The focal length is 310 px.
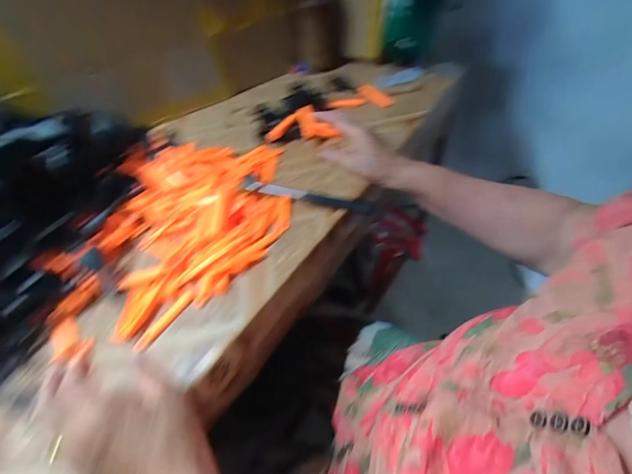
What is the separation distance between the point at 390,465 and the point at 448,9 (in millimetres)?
895

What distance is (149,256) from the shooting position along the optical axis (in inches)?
16.47

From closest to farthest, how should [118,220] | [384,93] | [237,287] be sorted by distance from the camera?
1. [237,287]
2. [118,220]
3. [384,93]

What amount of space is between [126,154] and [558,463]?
2.011 ft

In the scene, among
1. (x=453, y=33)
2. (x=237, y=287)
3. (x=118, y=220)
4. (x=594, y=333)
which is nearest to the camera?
(x=594, y=333)

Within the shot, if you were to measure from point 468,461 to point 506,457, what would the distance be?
0.079ft

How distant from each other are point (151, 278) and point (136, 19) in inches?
19.74

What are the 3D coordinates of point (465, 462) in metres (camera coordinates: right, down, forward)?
(0.098, 0.147, 0.201)

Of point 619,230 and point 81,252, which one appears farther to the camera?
point 81,252

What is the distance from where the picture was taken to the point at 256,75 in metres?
1.126

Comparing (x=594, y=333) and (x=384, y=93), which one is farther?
(x=384, y=93)

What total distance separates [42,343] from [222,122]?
0.510 m

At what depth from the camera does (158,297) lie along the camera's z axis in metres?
0.375

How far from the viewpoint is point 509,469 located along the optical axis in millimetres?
183

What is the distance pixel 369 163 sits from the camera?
398mm

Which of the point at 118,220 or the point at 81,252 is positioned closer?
the point at 81,252

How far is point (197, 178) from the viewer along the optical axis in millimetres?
500

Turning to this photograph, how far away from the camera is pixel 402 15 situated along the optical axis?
0.567 m

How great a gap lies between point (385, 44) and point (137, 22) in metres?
0.513

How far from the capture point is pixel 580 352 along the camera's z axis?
190 mm

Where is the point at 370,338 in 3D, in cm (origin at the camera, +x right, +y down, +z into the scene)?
(8.4, 15.7, 47.4)

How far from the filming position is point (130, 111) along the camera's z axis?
2.471ft

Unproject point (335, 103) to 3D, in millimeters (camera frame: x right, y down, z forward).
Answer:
(42, -291, 672)
